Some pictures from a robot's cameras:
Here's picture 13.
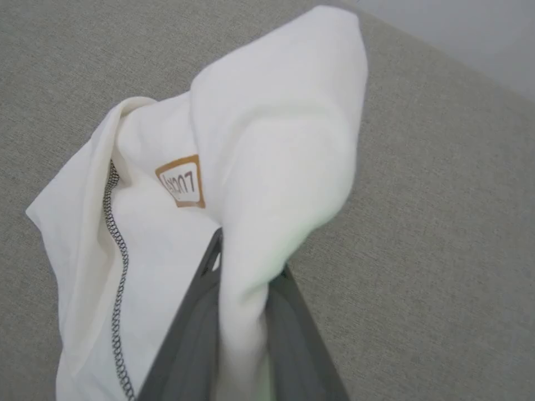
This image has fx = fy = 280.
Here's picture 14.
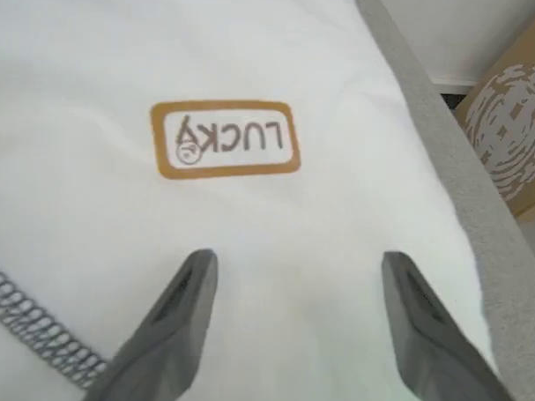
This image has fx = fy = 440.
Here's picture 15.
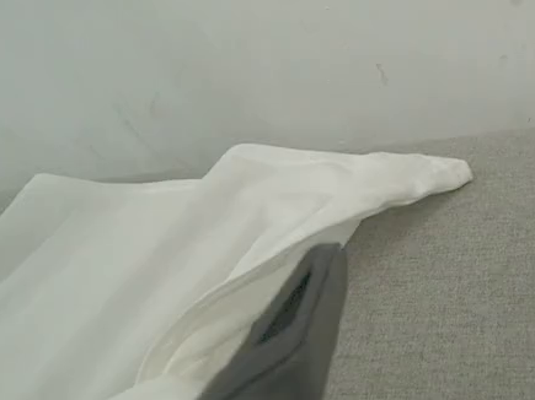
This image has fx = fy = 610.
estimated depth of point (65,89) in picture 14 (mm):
118
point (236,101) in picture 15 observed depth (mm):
592
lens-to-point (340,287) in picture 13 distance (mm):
201
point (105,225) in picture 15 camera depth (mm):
425
